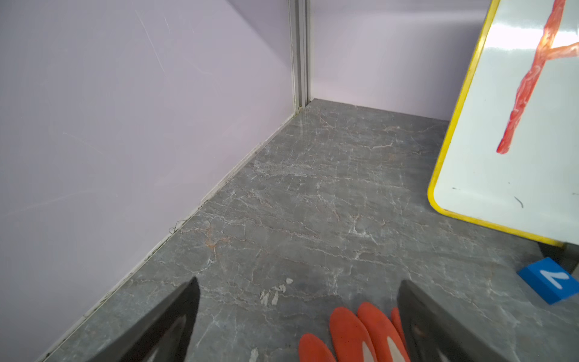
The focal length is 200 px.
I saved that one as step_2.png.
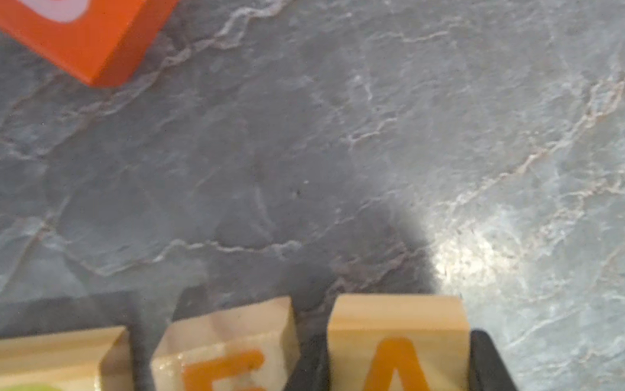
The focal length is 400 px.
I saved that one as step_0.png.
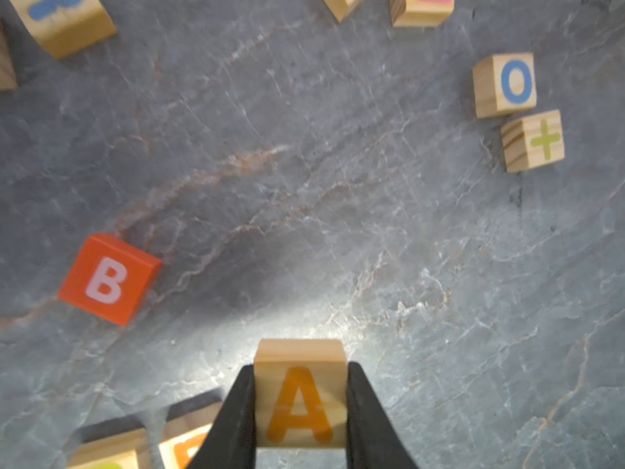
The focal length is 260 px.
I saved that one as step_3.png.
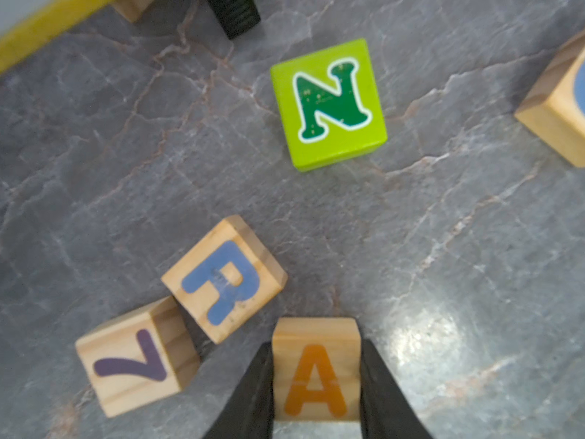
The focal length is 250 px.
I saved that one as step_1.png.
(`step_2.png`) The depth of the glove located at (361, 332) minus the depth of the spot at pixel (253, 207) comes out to -0.128 metres.
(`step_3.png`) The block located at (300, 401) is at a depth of 0.080 metres.
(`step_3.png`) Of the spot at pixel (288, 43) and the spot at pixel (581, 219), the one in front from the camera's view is the spot at pixel (288, 43).
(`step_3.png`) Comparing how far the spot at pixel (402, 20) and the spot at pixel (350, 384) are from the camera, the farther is the spot at pixel (402, 20).
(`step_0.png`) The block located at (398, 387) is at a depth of 0.086 metres.
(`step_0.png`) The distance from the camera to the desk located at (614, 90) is 0.096 metres.
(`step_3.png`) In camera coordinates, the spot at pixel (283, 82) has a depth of 0.138 metres.
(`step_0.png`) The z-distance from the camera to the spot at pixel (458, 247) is 0.108 metres.
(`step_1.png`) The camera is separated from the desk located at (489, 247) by 0.086 metres.
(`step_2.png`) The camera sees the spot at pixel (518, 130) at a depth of 0.187 metres.
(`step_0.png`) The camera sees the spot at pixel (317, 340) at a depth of 0.095 metres.
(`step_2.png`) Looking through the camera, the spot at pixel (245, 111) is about 0.376 metres away.
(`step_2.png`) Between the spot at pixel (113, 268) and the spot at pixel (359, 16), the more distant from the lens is the spot at pixel (359, 16).
